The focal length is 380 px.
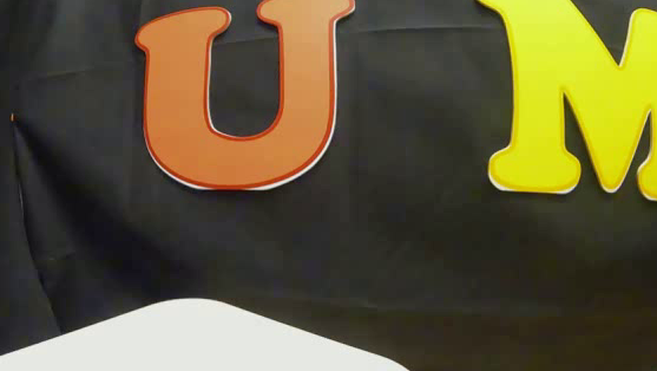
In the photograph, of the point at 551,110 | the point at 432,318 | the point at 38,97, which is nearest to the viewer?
the point at 551,110

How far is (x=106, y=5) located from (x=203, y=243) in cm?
47.6

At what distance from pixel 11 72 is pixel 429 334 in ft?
2.68

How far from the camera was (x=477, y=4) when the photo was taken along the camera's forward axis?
0.38m

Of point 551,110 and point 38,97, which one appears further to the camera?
point 38,97

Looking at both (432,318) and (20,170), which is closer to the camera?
(432,318)

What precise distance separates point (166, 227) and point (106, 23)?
15.37 inches

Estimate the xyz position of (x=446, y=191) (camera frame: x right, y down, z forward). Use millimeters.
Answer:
(130, 5, 400)

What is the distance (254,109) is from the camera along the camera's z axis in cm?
44.0

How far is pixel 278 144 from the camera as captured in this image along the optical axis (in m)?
0.43

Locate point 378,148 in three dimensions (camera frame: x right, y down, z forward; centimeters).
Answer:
(5.5, -4.7, 41.3)

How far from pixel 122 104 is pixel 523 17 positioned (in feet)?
1.77

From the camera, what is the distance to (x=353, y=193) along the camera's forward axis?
16.56 inches

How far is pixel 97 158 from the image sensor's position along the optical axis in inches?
18.90

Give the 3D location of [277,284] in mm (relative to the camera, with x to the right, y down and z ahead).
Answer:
(-62, 137, 443)

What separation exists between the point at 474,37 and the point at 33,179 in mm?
689

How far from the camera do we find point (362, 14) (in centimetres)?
41.0

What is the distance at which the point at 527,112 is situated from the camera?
0.37 m

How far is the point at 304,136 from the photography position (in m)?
0.43

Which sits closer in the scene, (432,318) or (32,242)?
(432,318)

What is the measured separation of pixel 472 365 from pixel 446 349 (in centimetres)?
5.8

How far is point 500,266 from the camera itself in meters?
0.39

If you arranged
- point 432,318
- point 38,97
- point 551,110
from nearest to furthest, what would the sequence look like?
point 551,110, point 432,318, point 38,97
